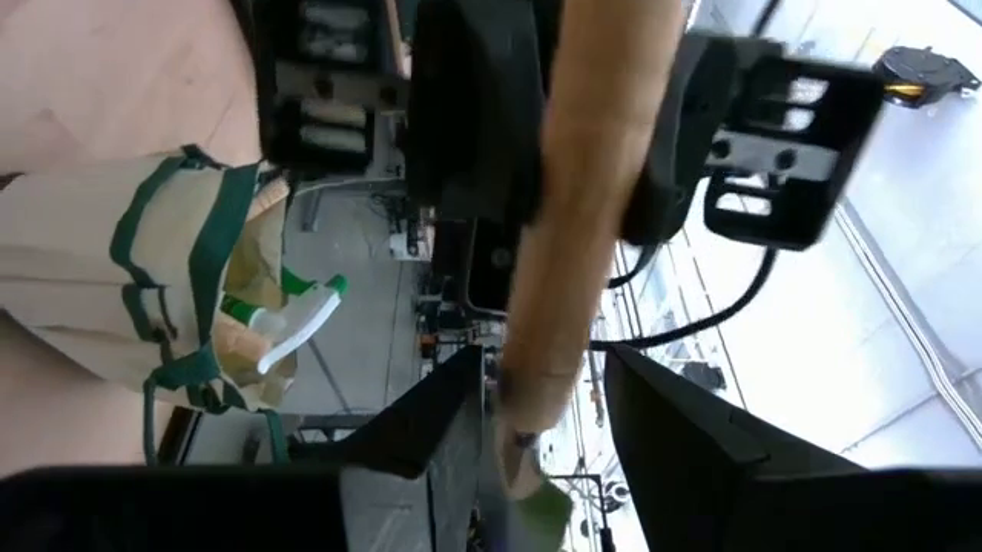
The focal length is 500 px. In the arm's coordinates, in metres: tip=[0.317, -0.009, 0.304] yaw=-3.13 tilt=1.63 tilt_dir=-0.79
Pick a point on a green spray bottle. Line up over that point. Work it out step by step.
Green spray bottle: at (284, 325)
Spot straight below the gripper: (503, 364)
Offset right in the picture ≈ -0.099 m
Offset up in the picture ≈ 0.246 m
Picture right, in the arm's axes = (cos(yaw), sin(yaw)) = (cos(-3.13), sin(-3.13)) = (-1.000, -0.012)
Picture up, in the arm's axes = (-sin(yaw), cos(yaw)) = (0.012, -1.000)
Move = offset right × picture right + offset up × picture up = -0.099 × (-1.000, -0.012) + 0.246 × (0.012, -1.000) = (0.102, -0.245) m
Goal = tip + move = (0.317, -0.009) + (0.102, -0.245) = (0.419, -0.254) m
Distance to move = √(0.102² + (-0.245)²) = 0.265 m
Lined up before moving (within 0.02 m)? 0.265 ≥ 0.02, so no
